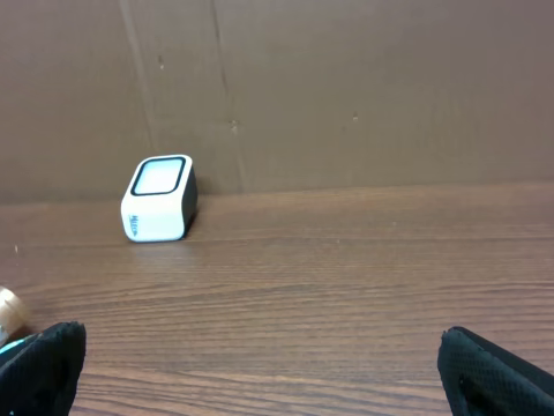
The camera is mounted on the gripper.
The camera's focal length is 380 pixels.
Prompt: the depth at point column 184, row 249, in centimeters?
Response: 50.7

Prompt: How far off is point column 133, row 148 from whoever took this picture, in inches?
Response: 25.8

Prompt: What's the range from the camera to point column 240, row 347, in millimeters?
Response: 340

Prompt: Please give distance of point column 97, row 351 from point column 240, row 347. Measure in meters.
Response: 0.138

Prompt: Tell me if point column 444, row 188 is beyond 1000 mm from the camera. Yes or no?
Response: No

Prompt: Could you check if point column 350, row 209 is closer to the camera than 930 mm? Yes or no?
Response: Yes

